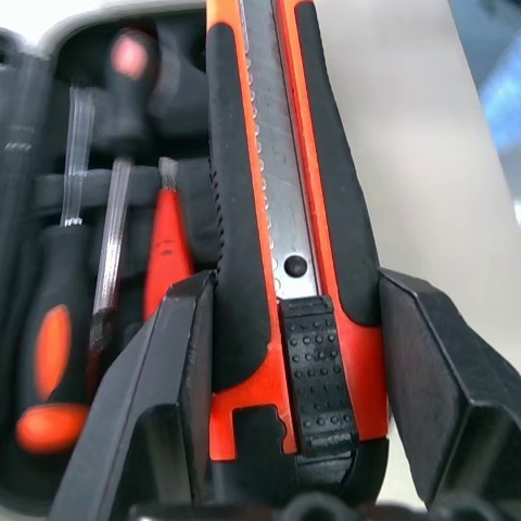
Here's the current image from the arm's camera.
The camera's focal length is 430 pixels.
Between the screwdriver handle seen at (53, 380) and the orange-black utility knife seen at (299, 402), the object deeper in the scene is the screwdriver handle.
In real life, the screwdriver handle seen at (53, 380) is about 8.5 cm long.
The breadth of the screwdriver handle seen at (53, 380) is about 2.2 cm.
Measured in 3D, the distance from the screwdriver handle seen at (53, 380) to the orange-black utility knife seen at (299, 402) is 9.6 cm.
